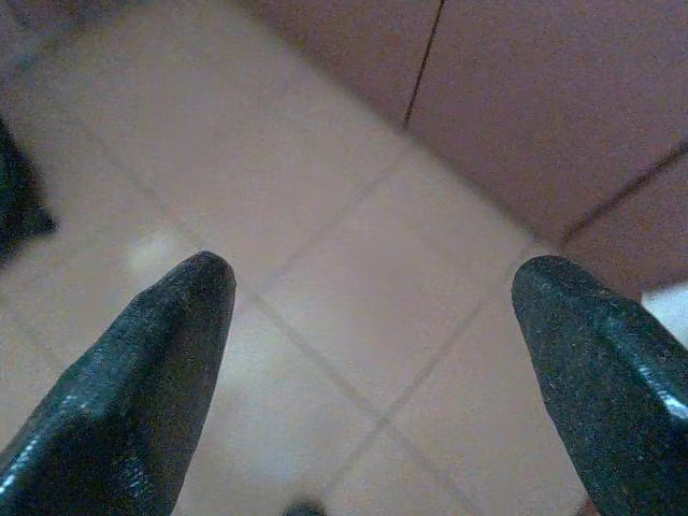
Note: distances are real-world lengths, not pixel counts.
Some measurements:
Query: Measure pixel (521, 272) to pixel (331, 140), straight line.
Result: 0.820 m
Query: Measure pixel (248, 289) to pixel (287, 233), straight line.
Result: 0.127 m
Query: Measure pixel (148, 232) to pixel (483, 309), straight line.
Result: 0.634 m
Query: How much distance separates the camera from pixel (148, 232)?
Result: 0.819 m
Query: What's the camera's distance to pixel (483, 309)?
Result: 0.766 m
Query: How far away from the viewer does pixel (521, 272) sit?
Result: 0.096 m
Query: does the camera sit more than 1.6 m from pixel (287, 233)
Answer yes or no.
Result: No
